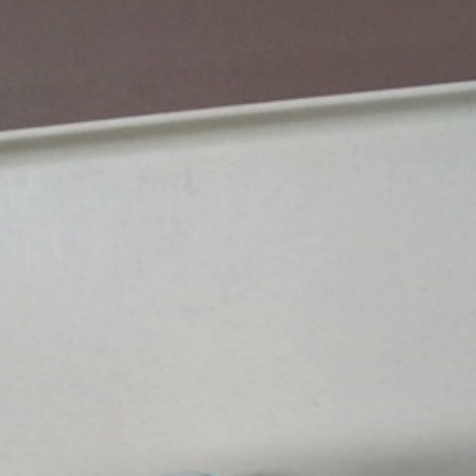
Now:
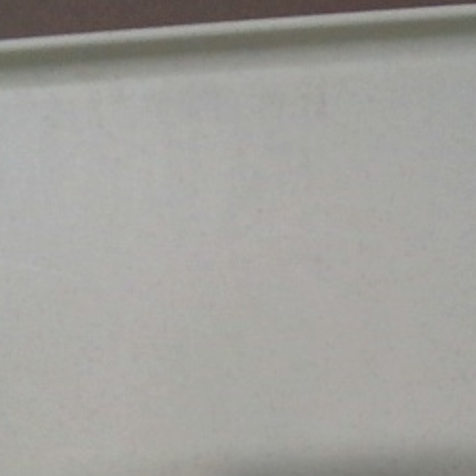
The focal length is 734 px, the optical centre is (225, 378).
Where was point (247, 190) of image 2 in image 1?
[128, 255]
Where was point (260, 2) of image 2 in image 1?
[134, 98]
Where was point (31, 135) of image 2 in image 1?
out of view
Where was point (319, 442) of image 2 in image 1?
[196, 461]
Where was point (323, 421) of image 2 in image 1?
[198, 444]
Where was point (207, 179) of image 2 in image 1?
[95, 246]
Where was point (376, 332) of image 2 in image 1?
[239, 369]
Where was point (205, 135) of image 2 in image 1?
[92, 210]
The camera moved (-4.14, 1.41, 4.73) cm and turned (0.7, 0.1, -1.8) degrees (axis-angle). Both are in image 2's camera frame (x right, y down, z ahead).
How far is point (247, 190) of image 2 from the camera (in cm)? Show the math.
Match in image 1: (128, 255)
Lens distortion: small
Corrected for the turn = (128, 255) rotated by (-0.7, -0.1, 1.8) degrees = (131, 261)
Disparity in x = 131 - 247 = -116 px
Pixels from centre = 131 - 225 = -94 px
Depth = (focal length × move right - pixels from centre × move ahead) / disparity = (734 × (-4.14) - (-94) × 4.73) / (-116) = (-3038.76 - (-444.62)) / (-116) = -2594.14 / (-116) = 22.4 cm
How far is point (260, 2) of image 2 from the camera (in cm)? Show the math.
Match in image 1: (134, 98)
Lens distortion: small
Corrected for the turn = (134, 98) rotated by (-0.7, -0.1, 1.8) degrees = (142, 105)
Disparity in x = 142 - 260 = -118 px
Pixels from centre = 142 - 225 = -83 px
Depth = (focal length × move right - pixels from centre × move ahead) / disparity = (734 × (-4.14) - (-83) × 4.73) / (-118) = (-3038.76 - (-392.59)) / (-118) = -2646.17 / (-118) = 22.4 cm
